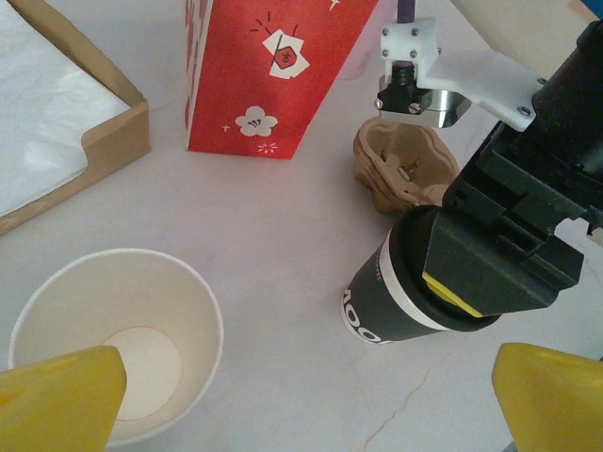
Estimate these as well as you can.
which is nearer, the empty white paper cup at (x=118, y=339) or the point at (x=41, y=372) The point at (x=41, y=372).
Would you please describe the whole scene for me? A pale tabletop holds several disposable containers, including an empty white paper cup, a black cup with a lid, and a red box or bag with white designs. A brown tray lined with white paper sits at the upper left, and a small brown molded object is near the top centre-right. Part of a black and white robotic device reaches in from the right, and yellow gripper fingertips show at the lower left and right edges.
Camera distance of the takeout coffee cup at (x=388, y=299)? It's roughly 245 millimeters from the lens.
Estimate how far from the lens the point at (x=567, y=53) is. It's about 639 millimeters away.
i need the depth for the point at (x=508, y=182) Approximately 148 millimeters.
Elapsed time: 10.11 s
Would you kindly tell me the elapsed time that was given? The elapsed time given is 10.11 s.
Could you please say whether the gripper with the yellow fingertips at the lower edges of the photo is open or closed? It is open.
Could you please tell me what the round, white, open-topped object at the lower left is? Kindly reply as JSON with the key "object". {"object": "paper cup"}
